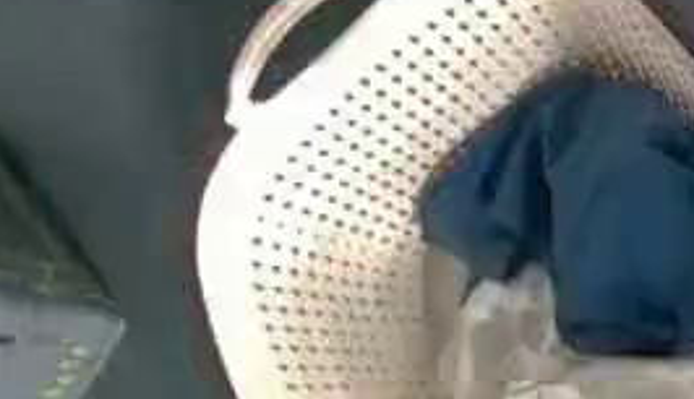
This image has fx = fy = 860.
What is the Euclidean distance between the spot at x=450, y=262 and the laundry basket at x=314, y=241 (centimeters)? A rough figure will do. 11 centimeters.
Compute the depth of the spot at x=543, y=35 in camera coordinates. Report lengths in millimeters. 525 millimeters.
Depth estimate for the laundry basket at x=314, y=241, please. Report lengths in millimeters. 601 millimeters.
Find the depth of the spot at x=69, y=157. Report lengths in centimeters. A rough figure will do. 102 centimeters.
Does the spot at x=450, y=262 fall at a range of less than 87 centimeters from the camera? Yes.
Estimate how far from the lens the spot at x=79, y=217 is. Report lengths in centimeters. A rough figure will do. 99 centimeters.
